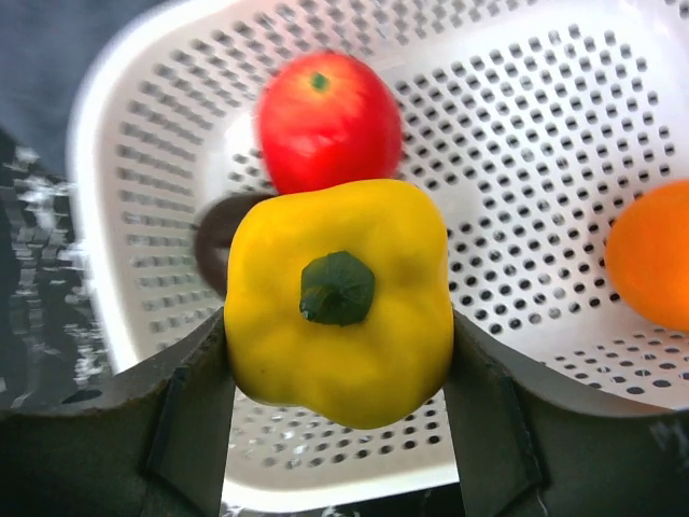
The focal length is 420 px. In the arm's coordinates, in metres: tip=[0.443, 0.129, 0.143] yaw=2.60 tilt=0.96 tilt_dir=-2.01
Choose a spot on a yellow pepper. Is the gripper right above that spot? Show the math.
Yellow pepper: at (339, 291)
Where the gripper would land: (343, 318)
Gap right in the image: about 0.007 m
Gap up in the image: about 0.009 m
Image right, in the arm's axes = (cos(yaw), sin(yaw)) = (cos(2.60), sin(2.60)) = (-0.857, 0.516)
Image up, in the arm's axes = (-sin(yaw), cos(yaw)) = (-0.516, -0.857)
Move = gap right * image right + gap up * image up = 0.007 * (-0.857, 0.516) + 0.009 * (-0.516, -0.857) = (-0.011, -0.004) m
New position = tip + move = (0.443, 0.129) + (-0.011, -0.004) = (0.432, 0.125) m
Distance to move = sqrt((-0.011)^2 + (-0.004)^2) = 0.012 m
Lined up (within 0.02 m)? 0.012 < 0.02, so yes
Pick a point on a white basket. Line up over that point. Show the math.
White basket: at (538, 162)
Where the gripper would land: (343, 318)
Gap right in the image: about 0.102 m
Gap up in the image: about 0.088 m
Image right, in the arm's axes = (cos(yaw), sin(yaw)) = (cos(2.60), sin(2.60)) = (-0.857, 0.516)
Image up, in the arm's axes = (-sin(yaw), cos(yaw)) = (-0.516, -0.857)
Move = gap right * image right + gap up * image up = 0.102 * (-0.857, 0.516) + 0.088 * (-0.516, -0.857) = (-0.133, -0.023) m
New position = tip + move = (0.443, 0.129) + (-0.133, -0.023) = (0.310, 0.106) m
Distance to move = sqrt((-0.133)^2 + (-0.023)^2) = 0.135 m
Already lined up (within 0.02 m)? 0.135 >= 0.02, so no
